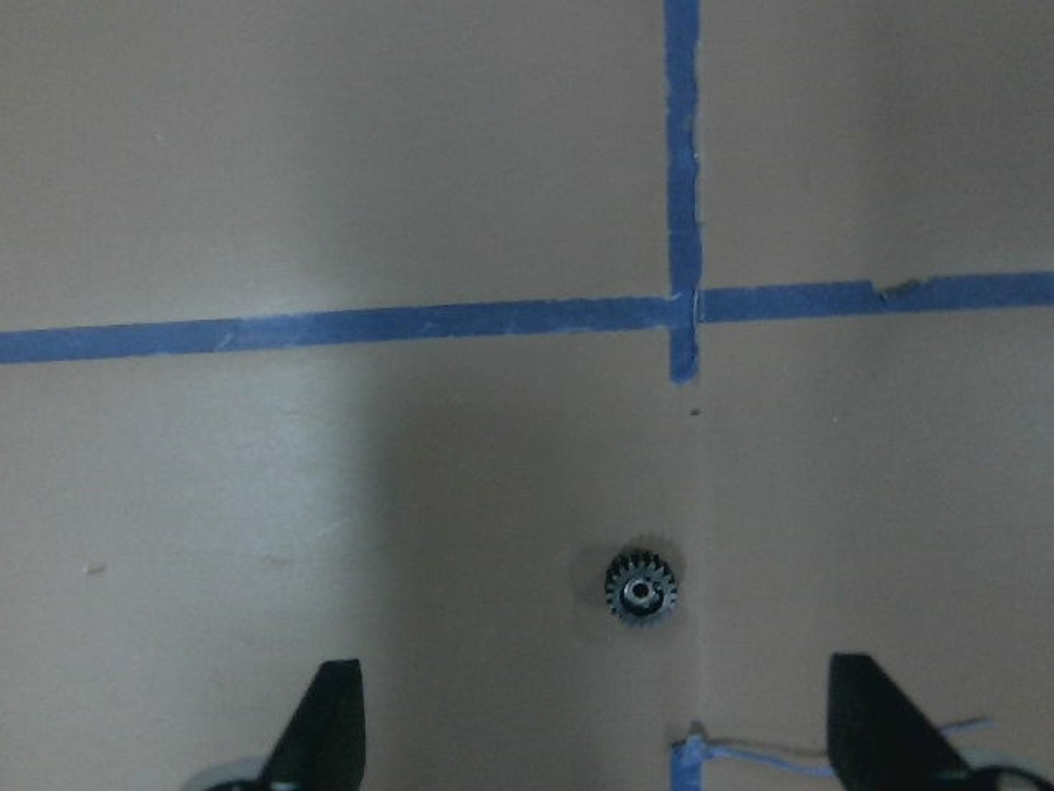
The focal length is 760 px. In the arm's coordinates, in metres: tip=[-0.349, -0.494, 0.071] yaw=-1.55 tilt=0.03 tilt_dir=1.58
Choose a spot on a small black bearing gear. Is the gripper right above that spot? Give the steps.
Small black bearing gear: at (638, 584)
Spot straight below the gripper: (581, 552)
Error right in the image ≈ 0.017 m
Error up in the image ≈ -0.008 m
Image right, in the arm's axes = (cos(yaw), sin(yaw)) = (cos(-1.55), sin(-1.55)) = (0.021, -1.000)
Image up, in the arm's axes = (-sin(yaw), cos(yaw)) = (1.000, 0.021)
Move = error right × image right + error up × image up = 0.017 × (0.021, -1.000) + (-0.008) × (1.000, 0.021) = (-0.008, -0.017) m
Goal = tip + move = (-0.349, -0.494) + (-0.008, -0.017) = (-0.357, -0.511) m
Length of the move = √((-0.008)² + (-0.017)²) = 0.019 m
Lined up (within 0.02 m)? 0.019 < 0.02, so yes
